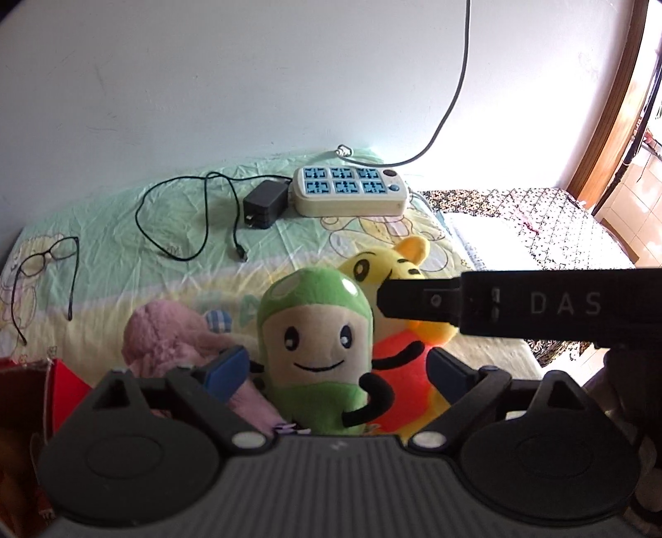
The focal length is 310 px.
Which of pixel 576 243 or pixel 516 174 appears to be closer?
pixel 576 243

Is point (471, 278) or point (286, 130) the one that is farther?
point (286, 130)

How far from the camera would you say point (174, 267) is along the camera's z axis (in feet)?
1.13

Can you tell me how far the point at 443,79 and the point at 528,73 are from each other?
0.28 meters

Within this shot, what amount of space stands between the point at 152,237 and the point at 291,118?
1.016ft

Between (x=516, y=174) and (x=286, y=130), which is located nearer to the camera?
(x=286, y=130)

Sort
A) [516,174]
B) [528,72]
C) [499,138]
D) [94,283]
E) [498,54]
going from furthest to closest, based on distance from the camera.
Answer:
[516,174], [499,138], [528,72], [498,54], [94,283]

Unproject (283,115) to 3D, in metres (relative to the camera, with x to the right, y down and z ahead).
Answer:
(-0.102, -0.280, 0.480)

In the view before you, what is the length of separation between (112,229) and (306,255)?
314mm

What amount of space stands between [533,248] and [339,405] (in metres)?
0.69

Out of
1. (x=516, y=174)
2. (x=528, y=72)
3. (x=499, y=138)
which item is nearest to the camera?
(x=528, y=72)

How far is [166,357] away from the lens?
168mm

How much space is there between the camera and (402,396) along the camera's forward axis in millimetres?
206

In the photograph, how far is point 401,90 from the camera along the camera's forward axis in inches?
20.15

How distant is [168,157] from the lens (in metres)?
0.45

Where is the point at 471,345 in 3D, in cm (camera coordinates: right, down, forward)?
(14.3, 7.7, 31.4)

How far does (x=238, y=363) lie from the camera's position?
0.12 m

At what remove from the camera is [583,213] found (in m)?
0.84

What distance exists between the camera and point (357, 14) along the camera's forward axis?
0.37 meters

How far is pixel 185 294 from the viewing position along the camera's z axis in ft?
1.05

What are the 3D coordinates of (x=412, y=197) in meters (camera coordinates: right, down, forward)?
(0.117, -0.129, 0.488)

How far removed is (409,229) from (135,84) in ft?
1.61

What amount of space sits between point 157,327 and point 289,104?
0.43 metres
